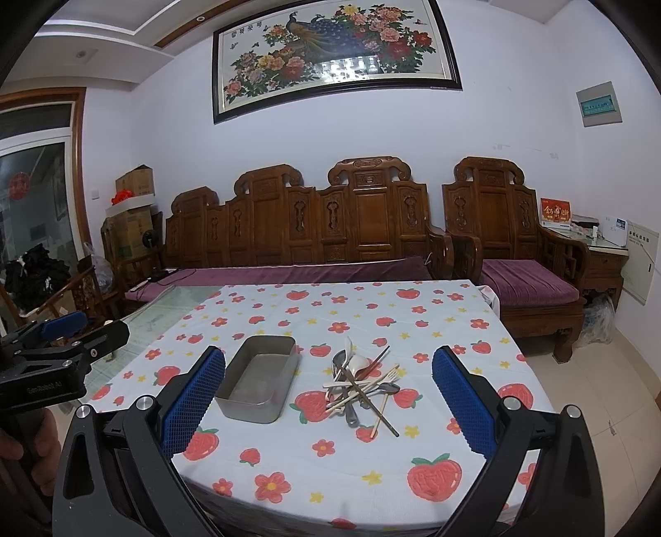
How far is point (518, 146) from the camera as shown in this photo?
1.176 metres

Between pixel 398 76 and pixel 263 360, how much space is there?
174.4 cm

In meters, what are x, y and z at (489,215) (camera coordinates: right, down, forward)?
(1.006, -0.394, 1.335)

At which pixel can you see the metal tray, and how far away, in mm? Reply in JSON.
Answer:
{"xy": [260, 382], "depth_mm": 487}

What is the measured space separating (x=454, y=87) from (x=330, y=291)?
154.1 centimetres

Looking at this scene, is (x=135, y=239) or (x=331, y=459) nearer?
(x=331, y=459)

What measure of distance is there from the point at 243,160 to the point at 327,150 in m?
0.637

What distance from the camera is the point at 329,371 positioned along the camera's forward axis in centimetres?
50.9

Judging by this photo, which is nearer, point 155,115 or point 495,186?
point 495,186

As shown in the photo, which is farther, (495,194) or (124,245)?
(124,245)

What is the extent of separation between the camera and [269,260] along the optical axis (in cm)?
170.5

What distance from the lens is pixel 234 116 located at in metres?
1.528

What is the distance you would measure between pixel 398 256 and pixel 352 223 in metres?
0.344

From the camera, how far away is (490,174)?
4.196 ft

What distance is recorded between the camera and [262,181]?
163.9cm

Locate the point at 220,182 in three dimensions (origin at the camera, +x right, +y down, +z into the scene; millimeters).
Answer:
(-841, -741, 1743)

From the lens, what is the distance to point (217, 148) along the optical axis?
5.425ft

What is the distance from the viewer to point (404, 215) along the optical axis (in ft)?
4.823
